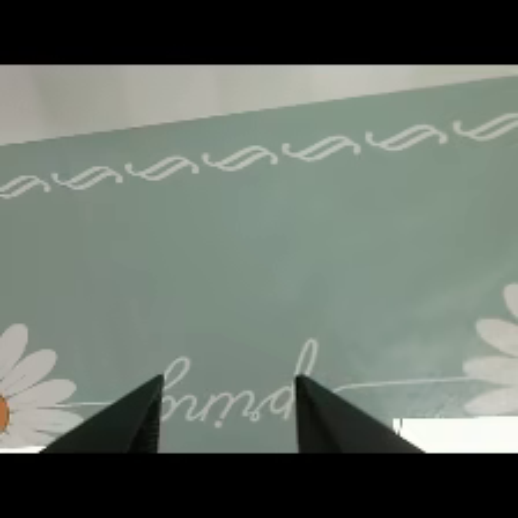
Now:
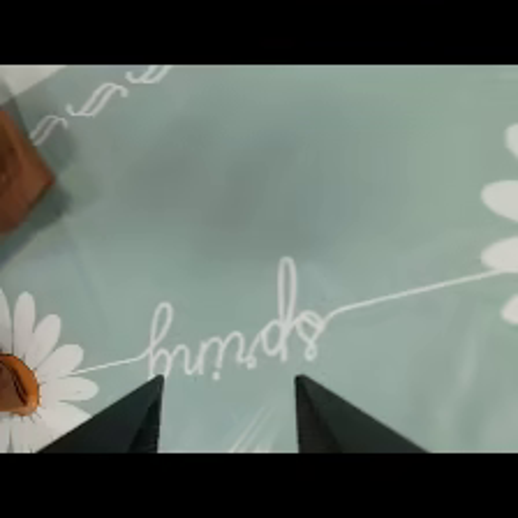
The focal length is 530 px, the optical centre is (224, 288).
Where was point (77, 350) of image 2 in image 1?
[69, 385]
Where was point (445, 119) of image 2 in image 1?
[465, 265]
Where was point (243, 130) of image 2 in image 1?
[302, 231]
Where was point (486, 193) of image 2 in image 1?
[479, 324]
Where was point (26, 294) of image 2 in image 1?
[20, 326]
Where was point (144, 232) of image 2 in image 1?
[178, 292]
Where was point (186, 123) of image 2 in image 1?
[249, 210]
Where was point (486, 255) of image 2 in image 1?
[467, 365]
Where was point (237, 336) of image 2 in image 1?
[248, 394]
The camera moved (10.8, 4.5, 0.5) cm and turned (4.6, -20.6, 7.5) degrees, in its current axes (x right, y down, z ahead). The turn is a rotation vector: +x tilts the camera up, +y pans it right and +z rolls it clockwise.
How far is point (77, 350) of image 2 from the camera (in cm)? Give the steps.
Match in image 1: (69, 385)
Lens distortion: small
Corrected for the turn = (69, 385) rotated by (-4.6, 20.6, -7.5) degrees = (279, 433)
Disparity in x = 279 - 77 = 202 px
Pixels from centre = 279 - 224 = 55 px
Depth = (focal length * move right - pixels from centre * move ahead) / disparity = (530 * 10.8 - 55 * 0.5) / 202 = (5724 - 27.5) / 202 = 5696.5 / 202 = 28.2 cm
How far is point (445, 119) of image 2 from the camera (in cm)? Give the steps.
Match in image 1: (465, 265)
Lens distortion: small
Corrected for the turn = (465, 265) rotated by (-4.6, 20.6, -7.5) degrees = (749, 252)
Disparity in x = 749 - 445 = 304 px
Pixels from centre = 749 - 224 = 525 px
Depth = (focal length * move right - pixels from centre * move ahead) / disparity = (530 * 10.8 - 525 * 0.5) / 304 = (5724 - 262.5) / 304 = 5461.5 / 304 = 18.0 cm
